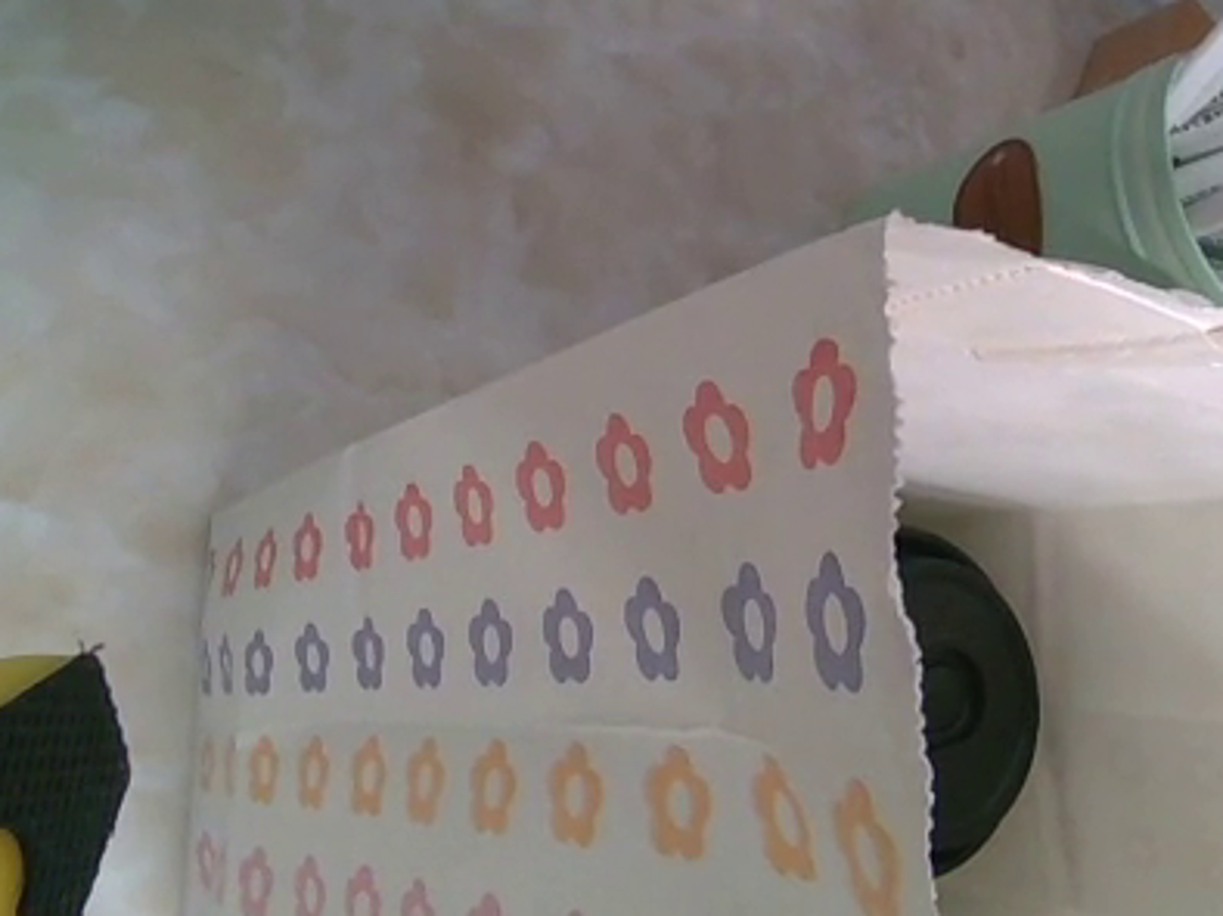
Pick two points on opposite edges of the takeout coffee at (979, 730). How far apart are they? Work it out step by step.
Physical span: about 7.2 cm
Edge pixels: (958, 548), (992, 834)
Apparent span = sqrt((992 - 958)^2 + (834 - 548)^2) = 288 px
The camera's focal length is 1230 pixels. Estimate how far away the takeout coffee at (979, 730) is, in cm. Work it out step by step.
Distance from the camera = focal length * physical span / apparent span = 1230 * 7.2 / 288 = 30.8 cm
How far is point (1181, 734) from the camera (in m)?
0.31
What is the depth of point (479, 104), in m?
0.42
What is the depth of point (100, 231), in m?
0.34
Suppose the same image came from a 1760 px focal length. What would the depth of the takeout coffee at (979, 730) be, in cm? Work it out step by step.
Distance from the camera = focal length * physical span / apparent span = 1760 * 7.2 / 288 = 44.0 cm
